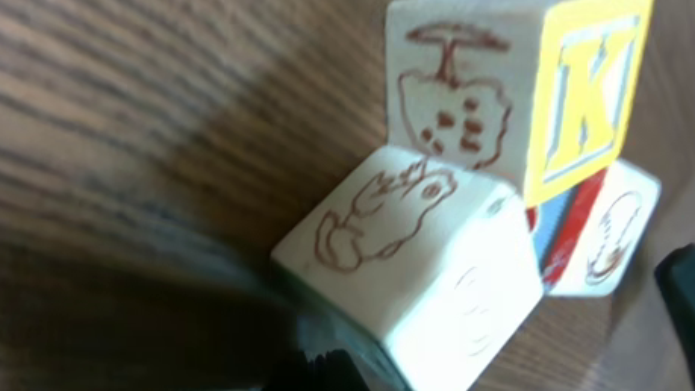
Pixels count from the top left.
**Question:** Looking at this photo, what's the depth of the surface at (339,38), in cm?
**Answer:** About 8.2 centimetres from the camera.

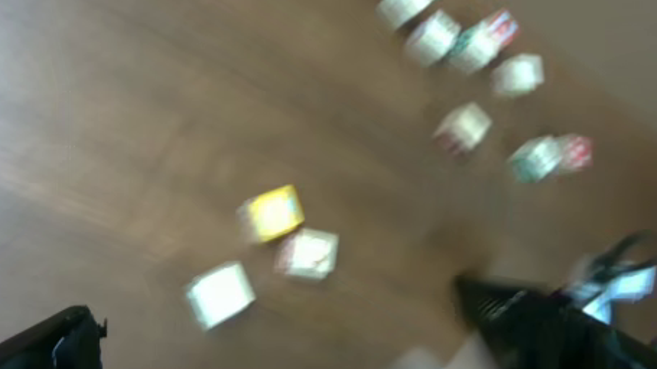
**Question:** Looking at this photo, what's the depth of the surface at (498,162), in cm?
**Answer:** About 48.7 centimetres from the camera.

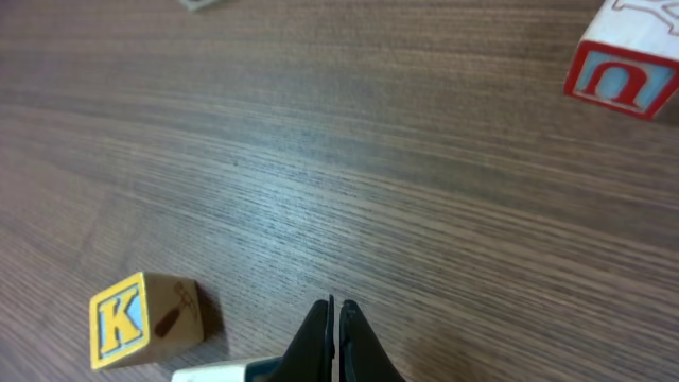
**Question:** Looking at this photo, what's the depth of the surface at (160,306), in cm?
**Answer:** About 13.7 centimetres from the camera.

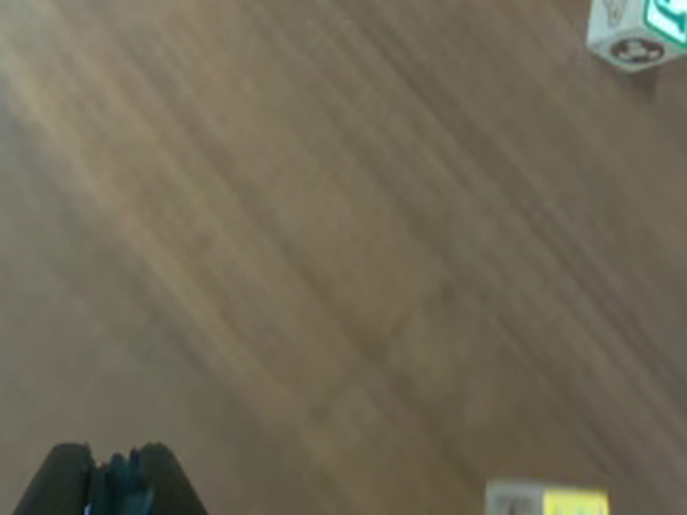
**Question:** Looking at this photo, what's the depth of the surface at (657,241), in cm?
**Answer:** About 44.6 centimetres from the camera.

